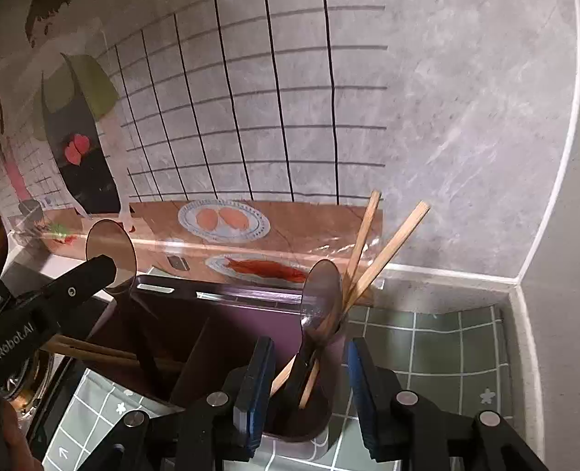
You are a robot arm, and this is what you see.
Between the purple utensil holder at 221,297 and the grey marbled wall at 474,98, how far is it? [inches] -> approx. 8.9 in
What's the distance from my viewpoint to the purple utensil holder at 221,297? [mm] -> approx. 190 mm
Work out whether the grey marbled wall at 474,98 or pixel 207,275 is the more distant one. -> pixel 207,275
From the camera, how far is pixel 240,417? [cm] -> approx. 6.7 cm
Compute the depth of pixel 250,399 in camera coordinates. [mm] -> approx. 74 mm
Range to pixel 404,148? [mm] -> approx. 191 mm
